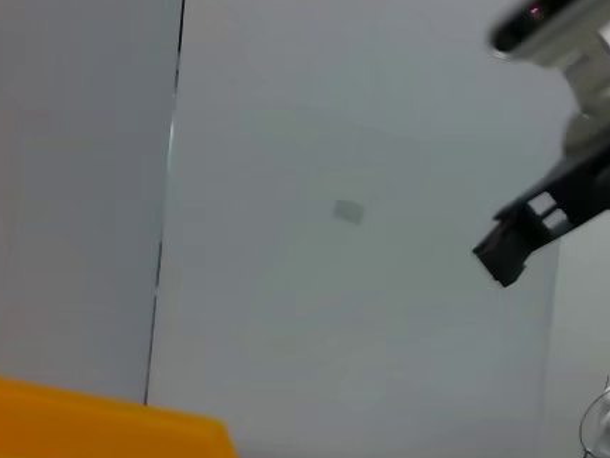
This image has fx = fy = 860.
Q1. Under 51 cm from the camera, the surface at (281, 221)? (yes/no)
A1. no

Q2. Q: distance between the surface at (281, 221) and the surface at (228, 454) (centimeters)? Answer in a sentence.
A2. Between the surface at (281, 221) and the surface at (228, 454), the distance is 40 cm.

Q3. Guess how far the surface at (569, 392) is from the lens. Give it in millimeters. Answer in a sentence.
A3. The range from the camera to the surface at (569, 392) is 2487 mm.

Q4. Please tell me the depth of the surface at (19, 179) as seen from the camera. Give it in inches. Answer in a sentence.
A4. Seen from the camera, the surface at (19, 179) lies at a depth of 26 in.

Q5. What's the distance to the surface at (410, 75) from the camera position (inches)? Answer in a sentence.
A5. The range from the camera to the surface at (410, 75) is 33 in.

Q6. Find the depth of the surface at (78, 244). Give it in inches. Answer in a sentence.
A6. The depth of the surface at (78, 244) is 30 in.

